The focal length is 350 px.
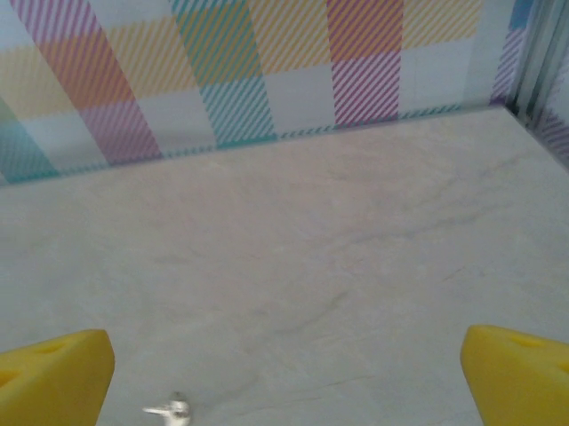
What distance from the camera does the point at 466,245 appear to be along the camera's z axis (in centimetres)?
30.4

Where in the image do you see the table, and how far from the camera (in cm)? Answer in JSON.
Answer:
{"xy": [311, 266], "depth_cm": 31.7}

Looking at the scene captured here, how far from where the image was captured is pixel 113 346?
11.55 inches

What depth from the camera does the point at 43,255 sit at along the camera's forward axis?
39.1 cm

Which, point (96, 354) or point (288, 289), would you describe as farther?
point (288, 289)

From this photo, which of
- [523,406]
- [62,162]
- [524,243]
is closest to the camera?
[523,406]

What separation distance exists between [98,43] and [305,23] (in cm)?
24.8

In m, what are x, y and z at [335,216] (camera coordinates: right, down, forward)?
(0.056, 0.002, 0.356)

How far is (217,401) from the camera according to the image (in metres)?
0.248

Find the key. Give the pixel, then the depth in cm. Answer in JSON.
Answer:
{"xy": [172, 409], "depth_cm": 24.9}

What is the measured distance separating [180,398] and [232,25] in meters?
0.386

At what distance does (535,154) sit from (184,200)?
0.392 meters

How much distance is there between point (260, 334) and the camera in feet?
0.915

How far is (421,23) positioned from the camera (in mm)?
407

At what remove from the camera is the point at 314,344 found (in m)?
0.265

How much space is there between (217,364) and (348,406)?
102 millimetres

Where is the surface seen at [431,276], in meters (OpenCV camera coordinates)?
(0.126, 0.052, 0.289)

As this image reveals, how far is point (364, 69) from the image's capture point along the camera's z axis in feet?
1.450
